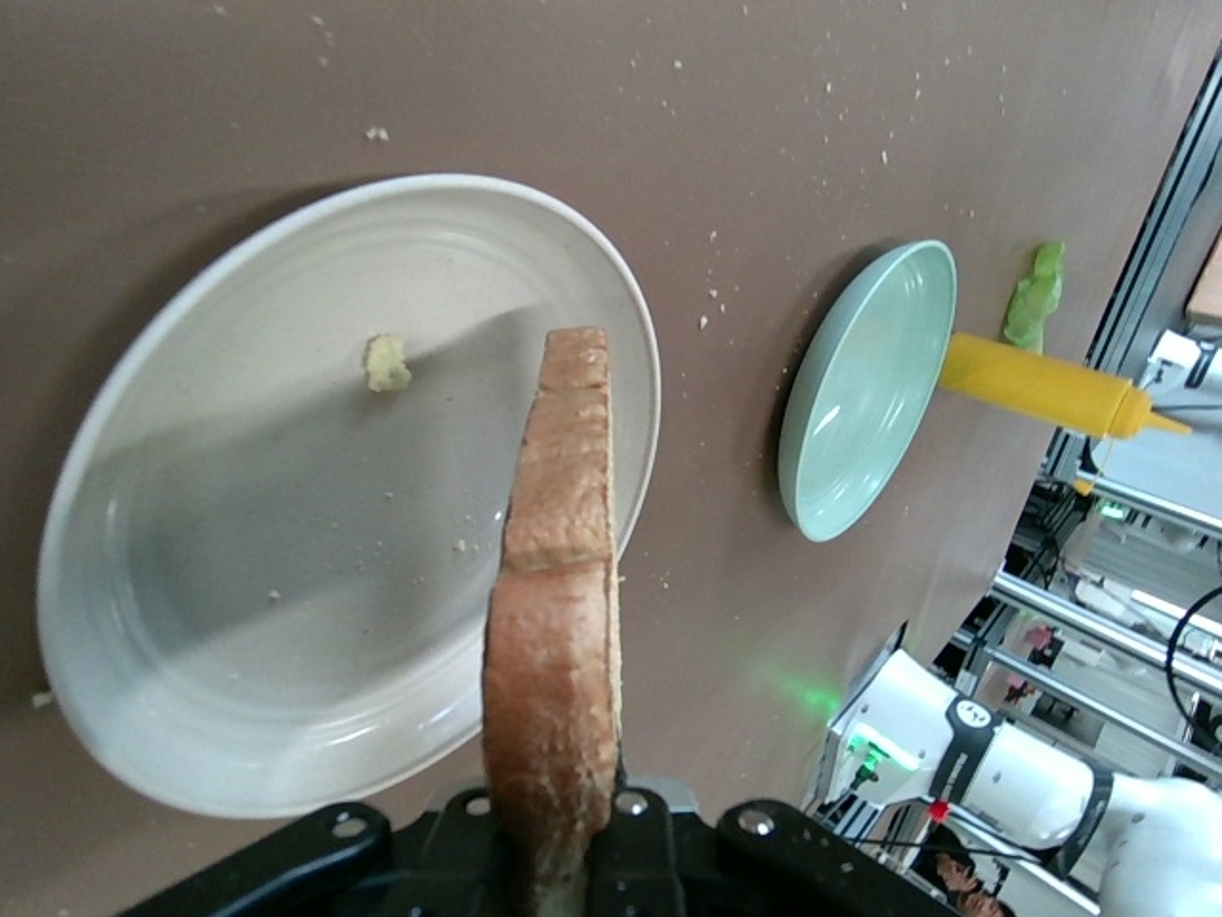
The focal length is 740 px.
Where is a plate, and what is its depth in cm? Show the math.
Location: (230, 726)
Endpoints: (113, 774), (571, 209)
Span in pixels = sqrt((571 - 113)^2 + (774 - 209)^2) = 727 px
Actual span: about 18.5 cm
Distance from the camera = focal length * actual span / span in pixels = 740 * 18.5 / 727 = 18.8 cm
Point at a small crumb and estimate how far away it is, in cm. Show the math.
Location: (388, 363)
Endpoints: (377, 335), (391, 390)
Span in pixels = sqrt((391 - 377)^2 + (390 - 335)^2) = 57 px
Actual span: about 1.6 cm
Distance from the camera = focal length * actual span / span in pixels = 740 * 1.6 / 57 = 20.8 cm
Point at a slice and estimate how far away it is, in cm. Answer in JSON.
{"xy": [556, 631], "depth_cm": 10.9}
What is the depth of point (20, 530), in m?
0.163
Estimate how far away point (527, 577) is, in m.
0.116
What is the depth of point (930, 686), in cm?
89.1
